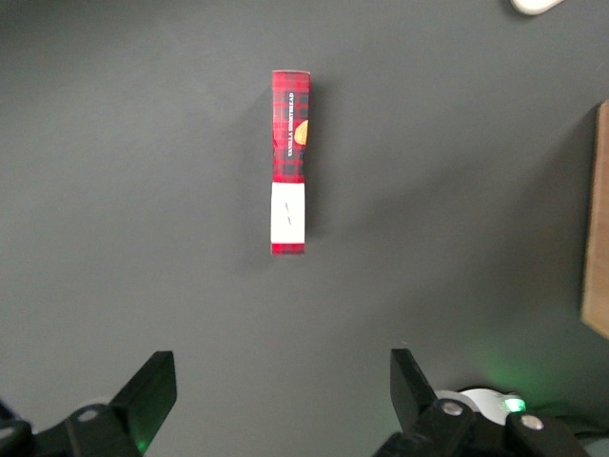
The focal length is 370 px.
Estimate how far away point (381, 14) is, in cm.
46.4
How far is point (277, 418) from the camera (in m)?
0.652
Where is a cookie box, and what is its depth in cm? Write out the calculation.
Pixel: (288, 161)
Edges: (289, 253), (291, 71)
Span in the image = √((291 - 289)² + (253 - 71)²) = 182 px
Physical span ≈ 20.7 cm
Depth = focal length · physical span / span in the image = 370 · 20.7 / 182 = 42.1 cm
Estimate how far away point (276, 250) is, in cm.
45.1
